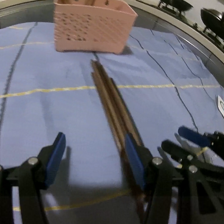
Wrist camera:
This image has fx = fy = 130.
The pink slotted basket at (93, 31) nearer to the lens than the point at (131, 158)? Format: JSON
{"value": false}
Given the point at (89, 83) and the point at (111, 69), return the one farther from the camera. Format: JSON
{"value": "point at (111, 69)"}
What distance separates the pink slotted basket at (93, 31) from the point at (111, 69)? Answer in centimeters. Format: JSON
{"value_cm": 8.4}
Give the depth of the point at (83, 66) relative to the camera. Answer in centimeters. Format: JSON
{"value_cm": 21.7}
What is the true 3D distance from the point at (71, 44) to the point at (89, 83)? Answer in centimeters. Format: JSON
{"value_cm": 9.9}
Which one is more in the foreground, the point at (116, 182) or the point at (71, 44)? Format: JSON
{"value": "point at (116, 182)"}
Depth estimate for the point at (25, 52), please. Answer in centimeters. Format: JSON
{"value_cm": 19.6}
